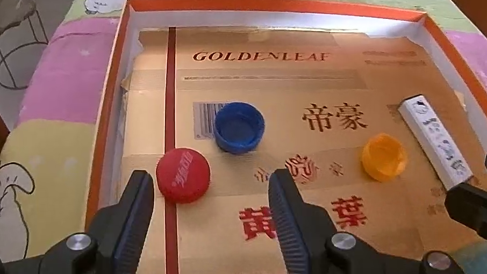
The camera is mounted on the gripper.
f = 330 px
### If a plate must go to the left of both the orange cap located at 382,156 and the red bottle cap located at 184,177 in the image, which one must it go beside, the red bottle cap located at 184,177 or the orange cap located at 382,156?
the red bottle cap

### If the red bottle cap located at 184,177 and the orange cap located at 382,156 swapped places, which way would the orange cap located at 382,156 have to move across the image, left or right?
left

